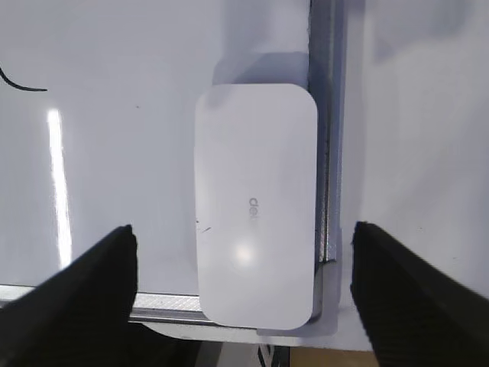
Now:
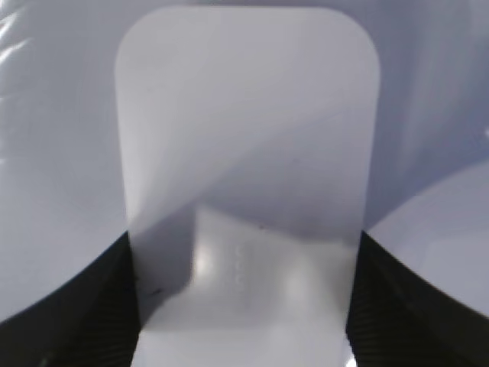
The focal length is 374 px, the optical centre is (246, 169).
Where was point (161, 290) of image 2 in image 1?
moved
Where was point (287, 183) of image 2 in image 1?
out of view
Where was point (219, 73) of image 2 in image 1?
out of view
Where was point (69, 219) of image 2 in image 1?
out of view
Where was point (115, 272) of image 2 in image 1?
on the gripper
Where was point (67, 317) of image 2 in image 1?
on the gripper
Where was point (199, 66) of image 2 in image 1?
out of view
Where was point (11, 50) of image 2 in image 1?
out of view
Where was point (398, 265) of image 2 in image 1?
on the gripper
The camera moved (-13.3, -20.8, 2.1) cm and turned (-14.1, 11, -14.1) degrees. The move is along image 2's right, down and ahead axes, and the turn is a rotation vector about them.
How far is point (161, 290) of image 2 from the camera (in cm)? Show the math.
Match in image 1: it moved, so can't triangulate
Depth ~ 10.7 cm
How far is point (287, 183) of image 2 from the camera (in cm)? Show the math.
Match in image 1: out of view, so can't triangulate
Depth ~ 9.6 cm
